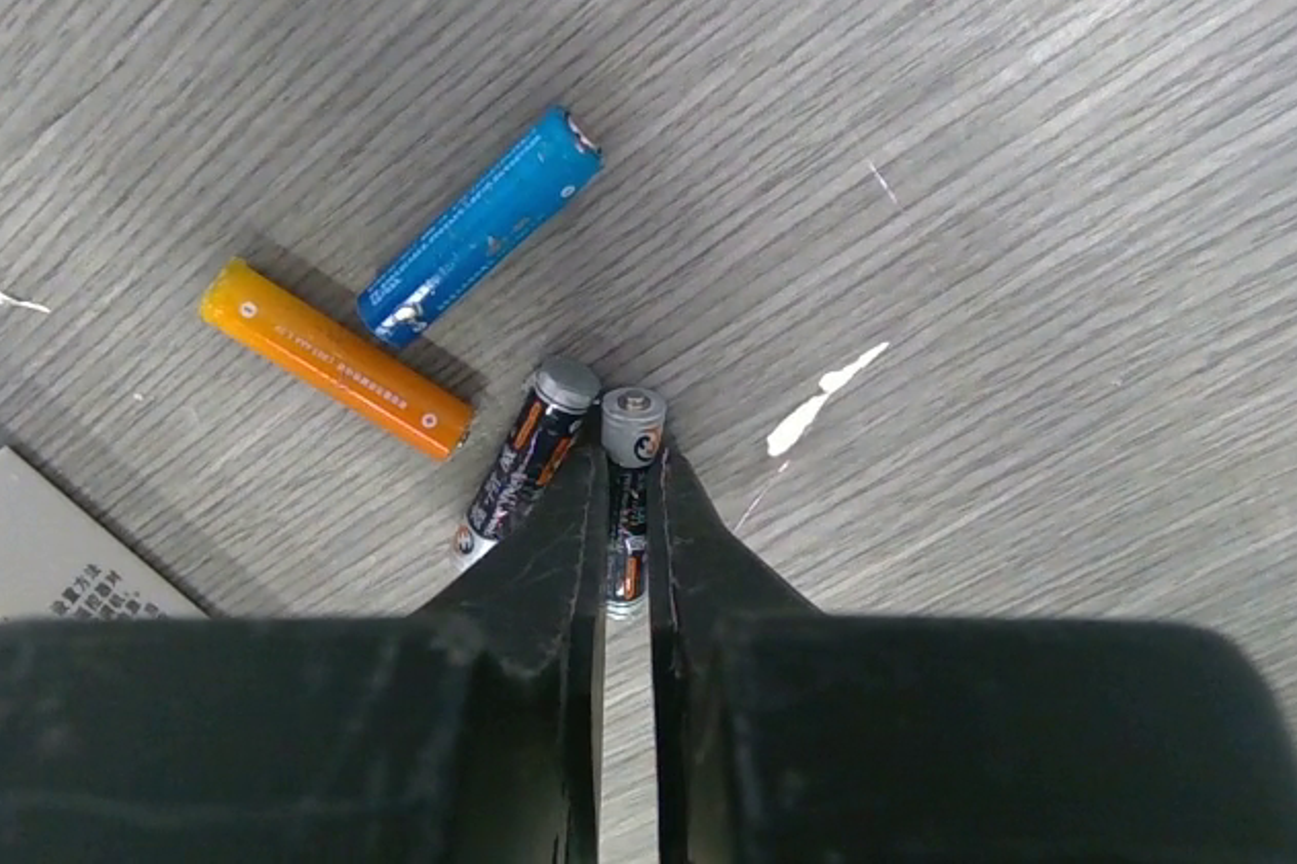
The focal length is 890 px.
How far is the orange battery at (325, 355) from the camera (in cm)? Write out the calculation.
Real span ≈ 4.3 cm
Endpoints: (211, 283), (461, 441)
Apparent span = sqrt((461 - 211)^2 + (441 - 283)^2) = 296 px
Depth = focal length * real span / apparent span = 890 * 4.3 / 296 = 12.9 cm
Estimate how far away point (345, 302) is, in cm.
13.9
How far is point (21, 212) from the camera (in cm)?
13.4
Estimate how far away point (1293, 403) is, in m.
0.14
